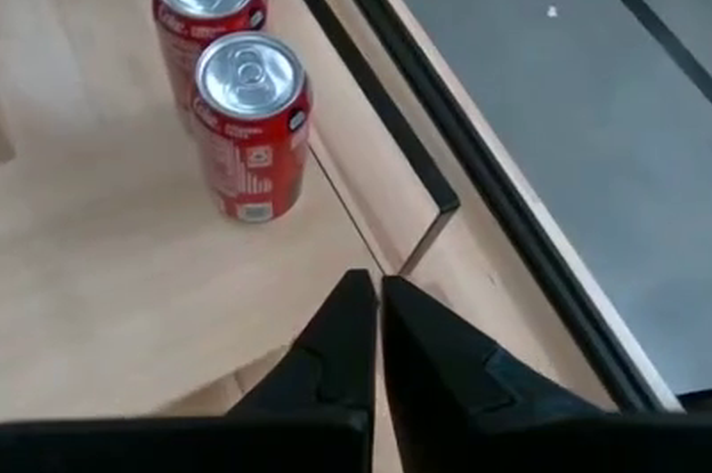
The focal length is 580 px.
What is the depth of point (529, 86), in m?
1.640
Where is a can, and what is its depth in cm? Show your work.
Position in the image: (255, 91)
Opposite edges: (196, 128), (308, 128)
Span in the image = 308 - 196 = 112 px
Actual span ≈ 5.9 cm
Distance from the camera = focal length × actual span / span in the image = 580 × 5.9 / 112 = 30.6 cm
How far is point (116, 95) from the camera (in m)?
0.477
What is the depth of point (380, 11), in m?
0.535
